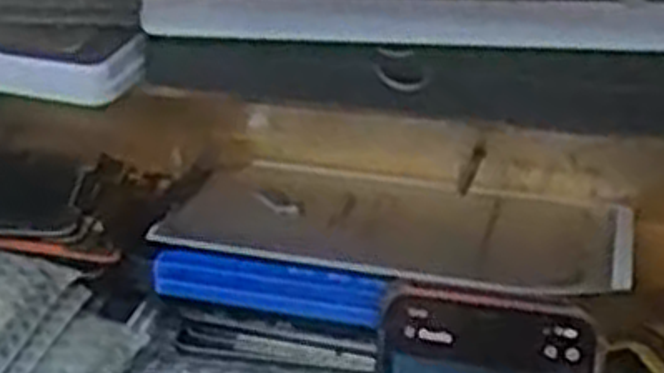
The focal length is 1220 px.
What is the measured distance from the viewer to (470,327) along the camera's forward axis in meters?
0.431

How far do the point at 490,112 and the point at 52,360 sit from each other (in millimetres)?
183

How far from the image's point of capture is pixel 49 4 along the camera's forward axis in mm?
453

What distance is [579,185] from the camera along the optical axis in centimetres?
50.9

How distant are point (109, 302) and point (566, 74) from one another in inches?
8.11

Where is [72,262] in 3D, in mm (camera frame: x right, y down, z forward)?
(-103, 30, 478)

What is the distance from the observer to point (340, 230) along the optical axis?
18.79 inches

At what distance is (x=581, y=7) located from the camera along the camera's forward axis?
38.7 cm

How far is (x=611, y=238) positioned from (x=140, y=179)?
0.661 feet

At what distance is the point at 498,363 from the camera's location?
431 mm

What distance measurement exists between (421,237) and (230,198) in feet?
0.263

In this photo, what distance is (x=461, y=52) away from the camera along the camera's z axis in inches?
16.19

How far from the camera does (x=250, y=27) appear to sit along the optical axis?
413 mm

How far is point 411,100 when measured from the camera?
1.414ft

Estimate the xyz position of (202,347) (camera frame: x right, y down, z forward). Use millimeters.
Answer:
(-53, 66, 497)

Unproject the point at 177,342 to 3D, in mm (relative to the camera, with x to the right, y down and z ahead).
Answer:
(-64, 65, 502)

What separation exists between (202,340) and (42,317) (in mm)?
78
